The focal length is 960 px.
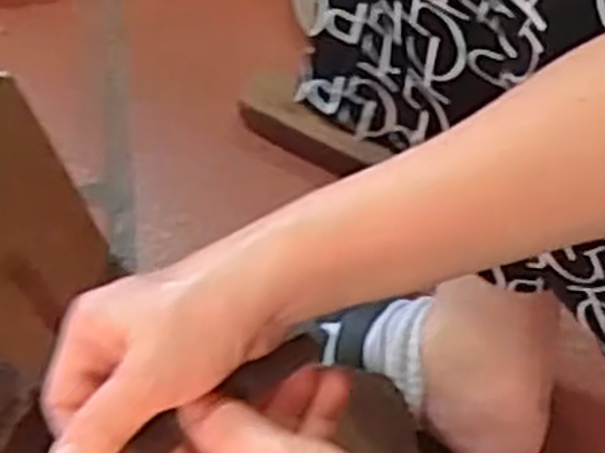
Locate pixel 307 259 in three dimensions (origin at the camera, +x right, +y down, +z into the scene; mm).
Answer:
(2, 12, 361)

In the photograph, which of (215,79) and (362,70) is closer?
(362,70)

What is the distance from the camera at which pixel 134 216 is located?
0.71 m

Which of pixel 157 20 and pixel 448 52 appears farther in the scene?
pixel 157 20

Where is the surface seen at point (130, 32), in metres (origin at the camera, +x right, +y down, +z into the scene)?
(-0.141, -0.160, 0.795)

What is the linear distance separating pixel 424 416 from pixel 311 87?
0.21 meters

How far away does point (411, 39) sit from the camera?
456mm

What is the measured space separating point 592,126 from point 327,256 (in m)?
0.11

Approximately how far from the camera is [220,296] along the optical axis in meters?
0.36

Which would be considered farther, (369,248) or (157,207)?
(157,207)

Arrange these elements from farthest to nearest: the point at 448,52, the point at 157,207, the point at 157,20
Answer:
the point at 157,20
the point at 157,207
the point at 448,52

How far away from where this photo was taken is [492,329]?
543 mm

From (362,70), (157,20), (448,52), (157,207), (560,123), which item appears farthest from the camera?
(157,20)

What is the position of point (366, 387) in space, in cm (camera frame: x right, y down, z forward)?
(3.7, 9.1, 54.6)

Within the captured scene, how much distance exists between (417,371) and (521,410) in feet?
0.21

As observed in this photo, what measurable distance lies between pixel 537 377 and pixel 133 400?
274mm

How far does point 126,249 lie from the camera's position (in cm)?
70.3

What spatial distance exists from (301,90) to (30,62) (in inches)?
12.09

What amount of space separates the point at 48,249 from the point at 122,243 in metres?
0.13

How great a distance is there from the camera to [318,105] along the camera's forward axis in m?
0.56

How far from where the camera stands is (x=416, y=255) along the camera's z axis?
0.36 m

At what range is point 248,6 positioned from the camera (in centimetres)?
80.7

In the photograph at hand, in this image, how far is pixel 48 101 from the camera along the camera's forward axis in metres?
0.76
